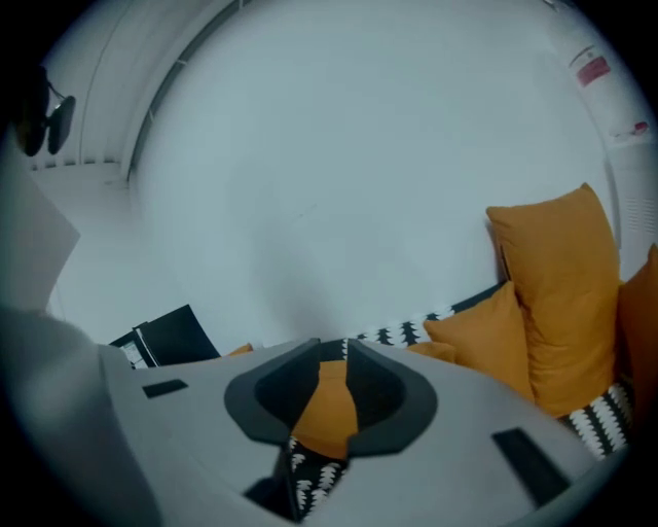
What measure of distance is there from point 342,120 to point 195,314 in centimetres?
109.0

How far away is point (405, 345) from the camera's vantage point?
12.42 inches

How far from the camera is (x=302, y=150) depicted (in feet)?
1.09

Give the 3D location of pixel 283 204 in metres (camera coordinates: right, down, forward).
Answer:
(-0.126, -0.158, 0.381)

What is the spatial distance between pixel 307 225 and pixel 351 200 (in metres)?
0.12

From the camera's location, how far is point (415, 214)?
0.30m

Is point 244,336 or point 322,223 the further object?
point 244,336

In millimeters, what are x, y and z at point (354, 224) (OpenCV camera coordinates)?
(51, -90, 344)

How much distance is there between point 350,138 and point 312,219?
0.21 m

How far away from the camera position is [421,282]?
329 millimetres

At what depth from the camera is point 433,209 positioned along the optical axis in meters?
0.29

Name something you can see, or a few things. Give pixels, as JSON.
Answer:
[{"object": "cushion", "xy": [326, 411]}]

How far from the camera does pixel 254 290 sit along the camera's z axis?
48.6cm

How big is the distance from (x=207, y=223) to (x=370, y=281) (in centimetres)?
61.4

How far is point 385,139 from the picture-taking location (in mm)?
276

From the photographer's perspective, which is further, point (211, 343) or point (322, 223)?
point (211, 343)

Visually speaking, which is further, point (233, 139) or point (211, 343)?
point (211, 343)

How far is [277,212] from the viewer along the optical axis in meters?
0.39
